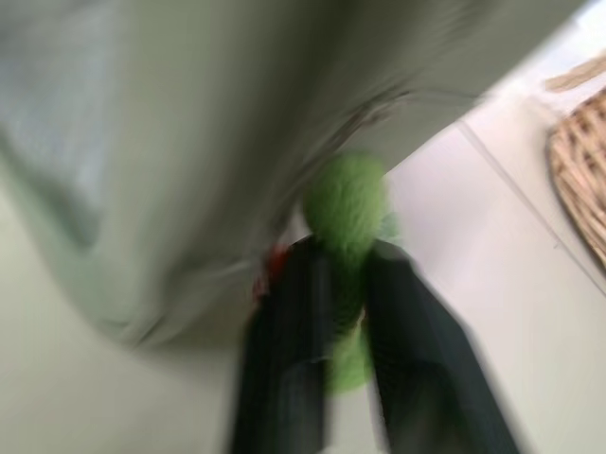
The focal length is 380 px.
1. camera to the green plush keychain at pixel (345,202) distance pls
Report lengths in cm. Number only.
8.3
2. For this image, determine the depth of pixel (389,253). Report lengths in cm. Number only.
7.9
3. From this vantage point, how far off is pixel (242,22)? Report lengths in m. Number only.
0.076
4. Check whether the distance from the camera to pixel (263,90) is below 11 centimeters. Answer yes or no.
yes
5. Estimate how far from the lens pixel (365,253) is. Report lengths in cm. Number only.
8.2
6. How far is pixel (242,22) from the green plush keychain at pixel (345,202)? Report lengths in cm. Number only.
4.3
